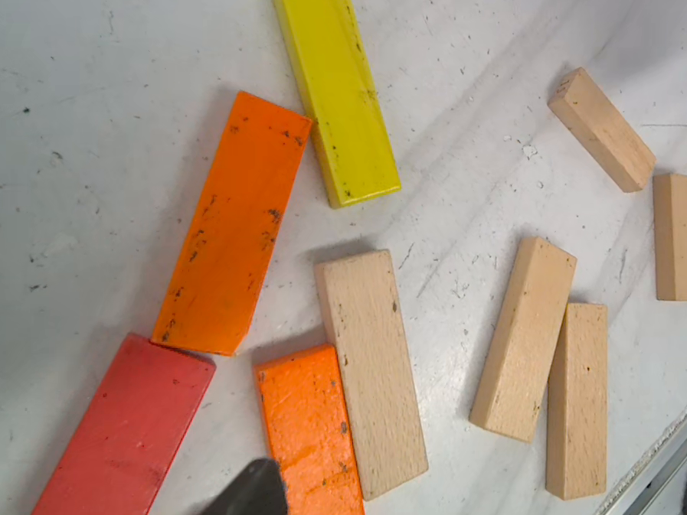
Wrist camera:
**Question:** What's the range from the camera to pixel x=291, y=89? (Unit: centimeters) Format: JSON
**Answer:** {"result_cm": 22.2}

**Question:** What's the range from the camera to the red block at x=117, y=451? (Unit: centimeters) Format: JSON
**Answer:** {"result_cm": 19.3}

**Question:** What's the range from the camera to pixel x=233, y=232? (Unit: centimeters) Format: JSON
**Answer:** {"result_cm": 20.3}

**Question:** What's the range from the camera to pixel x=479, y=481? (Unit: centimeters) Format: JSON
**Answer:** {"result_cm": 25.0}

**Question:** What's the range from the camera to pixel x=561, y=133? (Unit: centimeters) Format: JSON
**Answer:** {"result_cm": 26.9}

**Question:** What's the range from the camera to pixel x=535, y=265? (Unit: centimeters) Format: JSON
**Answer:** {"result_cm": 24.4}

